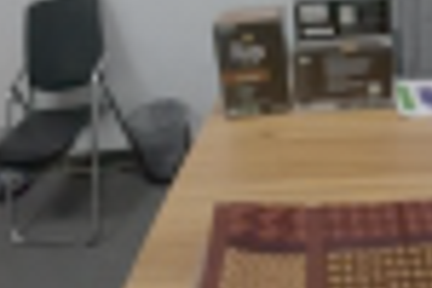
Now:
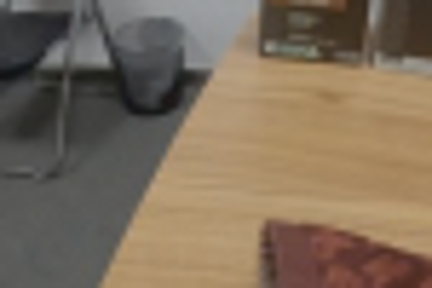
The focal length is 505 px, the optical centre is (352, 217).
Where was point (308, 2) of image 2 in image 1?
[247, 80]
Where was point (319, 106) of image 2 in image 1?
[260, 140]
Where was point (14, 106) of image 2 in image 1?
[50, 190]
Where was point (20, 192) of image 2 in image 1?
[67, 259]
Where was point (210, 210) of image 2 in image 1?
[200, 197]
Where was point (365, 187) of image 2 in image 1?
[280, 175]
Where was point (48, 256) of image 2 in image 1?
out of view
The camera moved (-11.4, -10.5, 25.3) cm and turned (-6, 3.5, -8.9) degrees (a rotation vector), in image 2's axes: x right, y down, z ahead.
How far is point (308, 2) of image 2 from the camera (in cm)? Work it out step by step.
In image 1: (247, 80)
Lens distortion: too large to triangulate
Estimated depth ≈ 40.0 cm
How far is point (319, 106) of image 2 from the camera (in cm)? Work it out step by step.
In image 1: (260, 140)
Lens distortion: small
Without the rotation = (260, 140) rotated by (6, -3.5, 8.9) degrees = (243, 67)
Shift in x = 243 − 319 = -76 px
Pixels from centre = 243 − 352 = -109 px
Depth = (focal length × move right − pixels from centre × move ahead) ÷ shift = (505 × (-11.4) − (-109) × 25.3) ÷ (-76) = (-5757 − (-2757.7)) ÷ (-76) = -2999.3 ÷ (-76) = 39.5 cm
